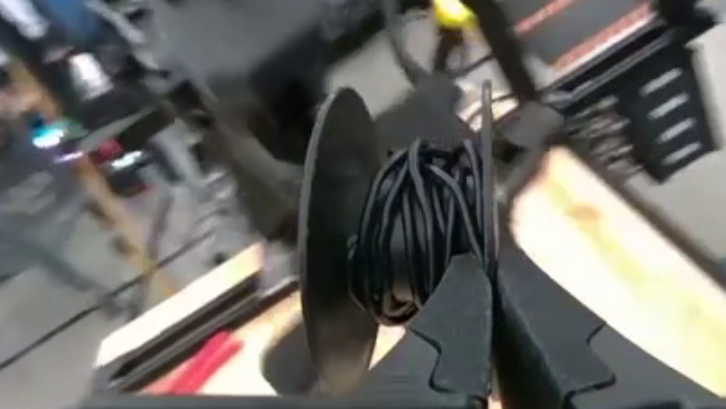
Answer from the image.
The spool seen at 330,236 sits 0.146 meters from the camera.
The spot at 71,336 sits 3.122 meters from the camera.
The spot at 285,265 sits 0.852 meters from the camera.
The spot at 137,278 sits 3.102 meters from the camera.
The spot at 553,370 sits 0.063 meters from the camera.
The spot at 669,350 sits 0.461 meters from the camera.
